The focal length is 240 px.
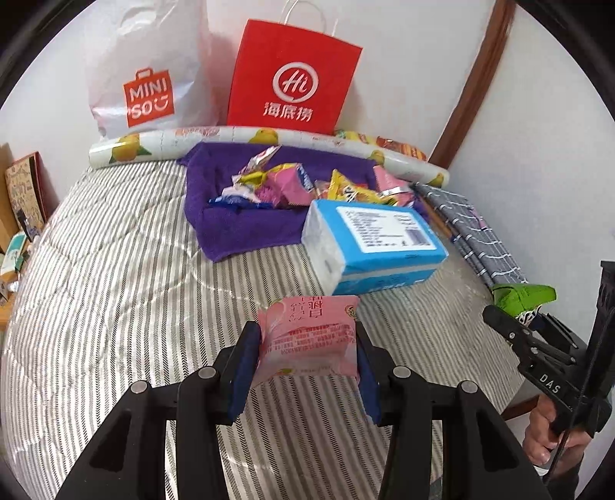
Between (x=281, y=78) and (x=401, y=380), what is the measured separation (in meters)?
0.466

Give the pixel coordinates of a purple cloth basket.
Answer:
(246,227)

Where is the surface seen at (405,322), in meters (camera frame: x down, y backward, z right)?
(0.060, -0.235, 0.110)

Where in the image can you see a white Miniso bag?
[150,77]

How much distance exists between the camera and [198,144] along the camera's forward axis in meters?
0.319

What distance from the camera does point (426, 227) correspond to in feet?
0.884

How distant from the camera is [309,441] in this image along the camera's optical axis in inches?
5.45

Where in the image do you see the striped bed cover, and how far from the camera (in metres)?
[115, 289], 0.171 metres

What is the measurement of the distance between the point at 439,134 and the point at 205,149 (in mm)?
745

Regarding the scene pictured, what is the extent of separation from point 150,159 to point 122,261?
22.8 cm

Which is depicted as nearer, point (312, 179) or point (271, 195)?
point (271, 195)

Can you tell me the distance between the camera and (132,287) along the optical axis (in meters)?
0.179

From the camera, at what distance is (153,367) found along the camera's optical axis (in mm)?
141

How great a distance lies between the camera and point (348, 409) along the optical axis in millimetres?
162

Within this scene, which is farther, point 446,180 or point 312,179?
point 446,180

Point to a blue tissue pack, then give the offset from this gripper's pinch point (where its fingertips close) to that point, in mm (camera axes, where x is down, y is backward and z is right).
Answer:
(376, 246), offset (-53, -80, 68)

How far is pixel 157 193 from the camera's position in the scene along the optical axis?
10.77 inches

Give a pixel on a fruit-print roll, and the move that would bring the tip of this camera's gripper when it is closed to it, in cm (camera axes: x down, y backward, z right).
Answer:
(232,134), offset (-25.8, -21.0, -11.9)

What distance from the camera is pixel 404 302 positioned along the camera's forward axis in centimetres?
25.2

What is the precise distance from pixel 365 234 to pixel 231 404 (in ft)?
0.622

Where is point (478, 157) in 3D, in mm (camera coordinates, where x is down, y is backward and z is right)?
(-353, -548, 568)

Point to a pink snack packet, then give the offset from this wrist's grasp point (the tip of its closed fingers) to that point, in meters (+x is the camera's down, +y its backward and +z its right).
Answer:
(311,339), offset (-0.004, 0.031, 0.004)
